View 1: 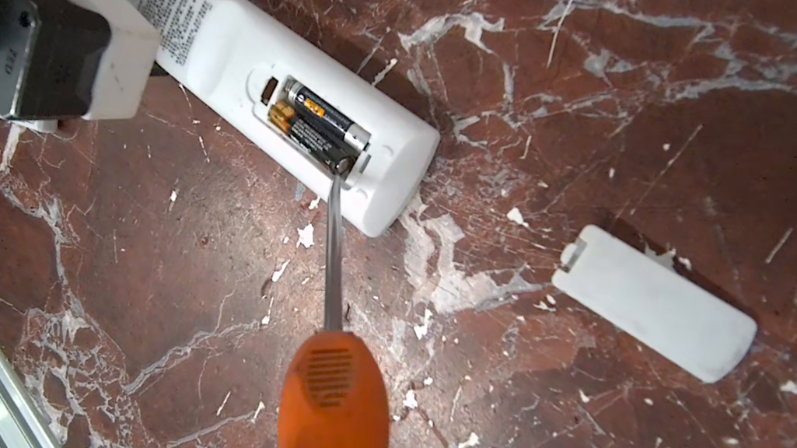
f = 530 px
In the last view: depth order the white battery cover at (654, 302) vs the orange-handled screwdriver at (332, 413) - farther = white battery cover
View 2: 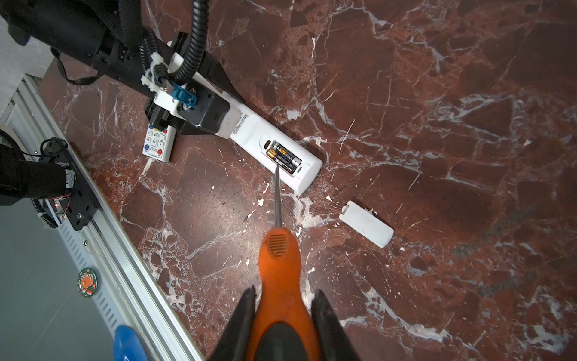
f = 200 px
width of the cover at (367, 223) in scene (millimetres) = 25
